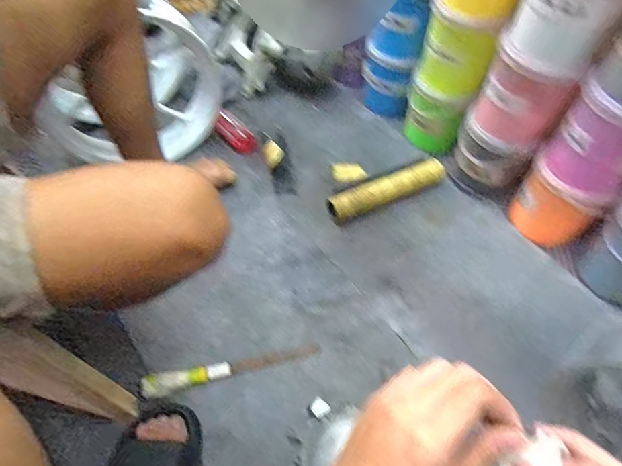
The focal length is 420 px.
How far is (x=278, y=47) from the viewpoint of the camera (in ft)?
3.568

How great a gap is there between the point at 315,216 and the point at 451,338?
1.192ft

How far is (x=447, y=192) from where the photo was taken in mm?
972

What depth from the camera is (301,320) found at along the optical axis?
0.776 m

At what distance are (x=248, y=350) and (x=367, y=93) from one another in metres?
0.710

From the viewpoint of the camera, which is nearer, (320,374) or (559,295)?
(320,374)

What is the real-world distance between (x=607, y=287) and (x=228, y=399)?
730 mm

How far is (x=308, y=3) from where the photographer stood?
3.802 feet

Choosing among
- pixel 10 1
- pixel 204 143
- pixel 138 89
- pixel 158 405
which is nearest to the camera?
pixel 10 1

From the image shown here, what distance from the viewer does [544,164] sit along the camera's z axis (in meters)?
0.796

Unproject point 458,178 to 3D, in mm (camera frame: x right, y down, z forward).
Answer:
(352, -129, 1006)

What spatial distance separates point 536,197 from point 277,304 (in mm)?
558

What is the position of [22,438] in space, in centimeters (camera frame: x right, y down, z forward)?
(-24.1, 17.2, 35.2)

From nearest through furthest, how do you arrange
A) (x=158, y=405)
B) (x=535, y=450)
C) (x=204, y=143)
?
1. (x=535, y=450)
2. (x=158, y=405)
3. (x=204, y=143)

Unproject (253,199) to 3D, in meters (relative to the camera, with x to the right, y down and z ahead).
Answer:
(-0.127, -0.075, 0.929)

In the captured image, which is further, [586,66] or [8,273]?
[586,66]

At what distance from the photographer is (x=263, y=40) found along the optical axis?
108.6 cm

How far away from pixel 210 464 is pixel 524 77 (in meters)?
0.826

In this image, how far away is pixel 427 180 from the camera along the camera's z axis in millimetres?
956

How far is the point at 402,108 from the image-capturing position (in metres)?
1.056

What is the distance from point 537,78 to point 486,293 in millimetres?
397

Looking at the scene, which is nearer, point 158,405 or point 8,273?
point 8,273

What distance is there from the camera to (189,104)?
1.018 m
